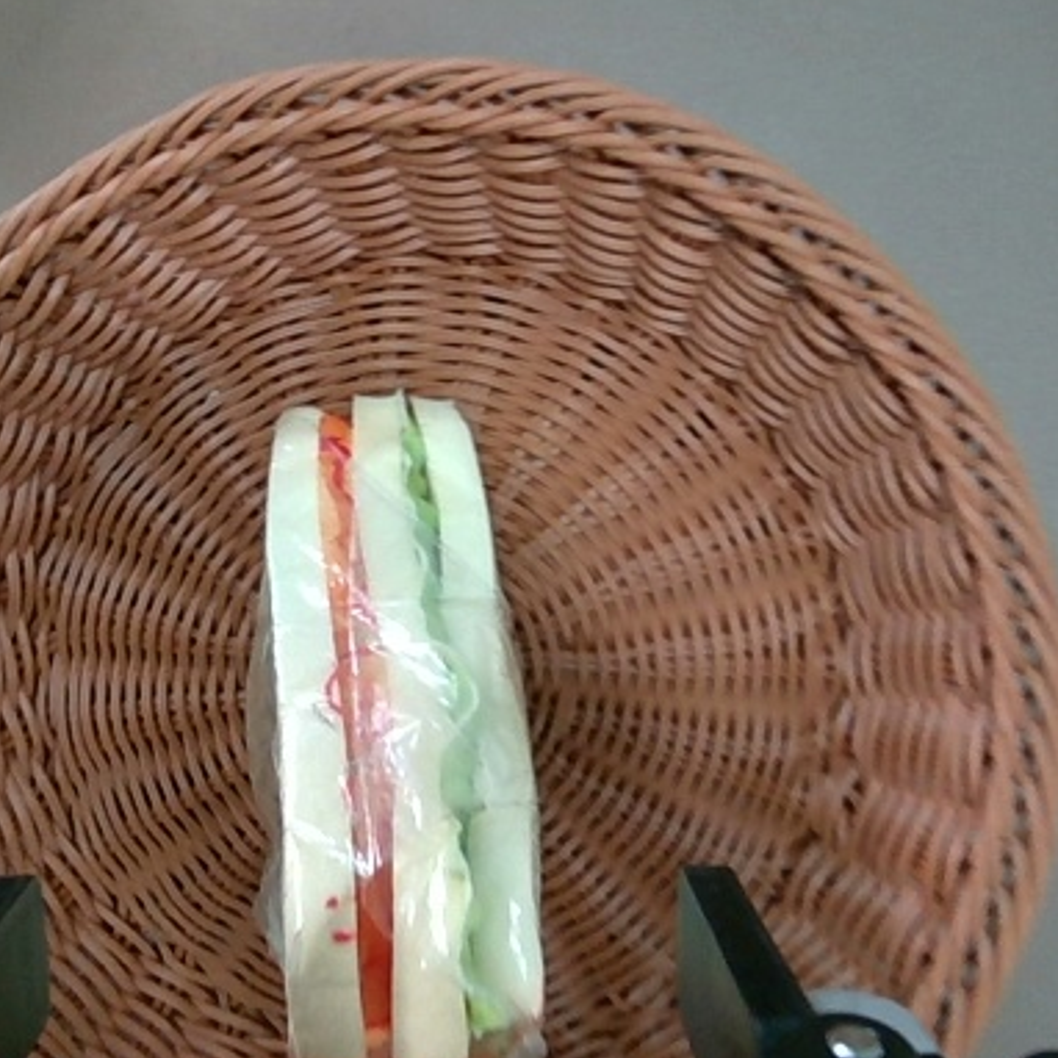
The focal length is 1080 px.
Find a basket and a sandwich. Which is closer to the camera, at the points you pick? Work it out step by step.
Basket: pixel (779, 580), depth ≈ 27.8 cm
Sandwich: pixel (411, 948), depth ≈ 18.1 cm
Compare the depths: 18.1 < 27.8
Closer to the camera: sandwich
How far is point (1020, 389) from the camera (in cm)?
28.3
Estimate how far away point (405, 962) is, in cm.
18.0
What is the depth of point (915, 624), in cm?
25.4
